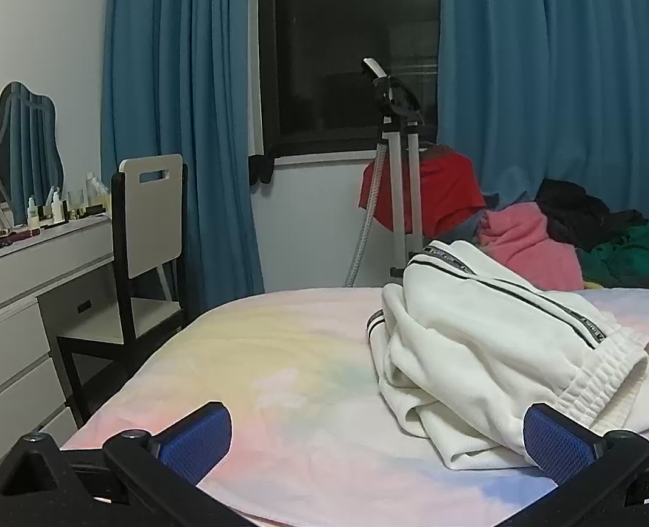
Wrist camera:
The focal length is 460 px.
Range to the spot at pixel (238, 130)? 1.83 m
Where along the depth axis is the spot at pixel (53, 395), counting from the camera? 1.19 m
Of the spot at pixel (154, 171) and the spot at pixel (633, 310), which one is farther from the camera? the spot at pixel (154, 171)
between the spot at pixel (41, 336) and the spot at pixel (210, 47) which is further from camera the spot at pixel (210, 47)
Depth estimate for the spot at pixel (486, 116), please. 1.65 m
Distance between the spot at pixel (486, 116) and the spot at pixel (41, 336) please 1.74 m
